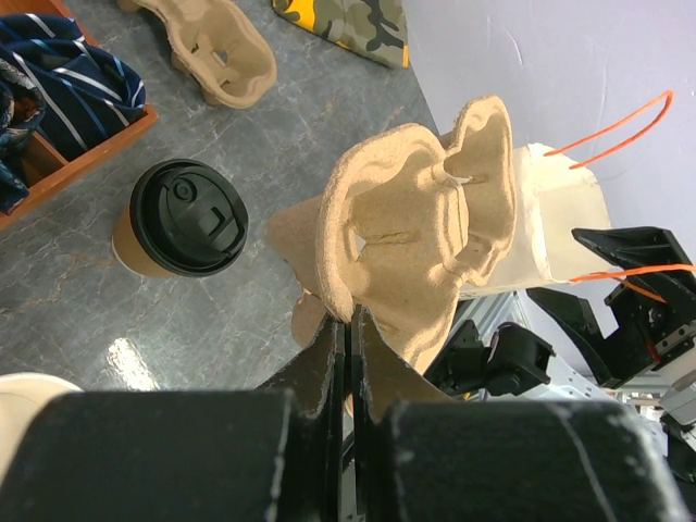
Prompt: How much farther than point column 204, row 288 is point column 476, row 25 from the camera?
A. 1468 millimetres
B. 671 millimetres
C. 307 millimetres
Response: C

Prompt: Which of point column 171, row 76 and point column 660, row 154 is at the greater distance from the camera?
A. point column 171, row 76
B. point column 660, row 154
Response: B

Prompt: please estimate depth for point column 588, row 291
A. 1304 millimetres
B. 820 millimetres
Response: B

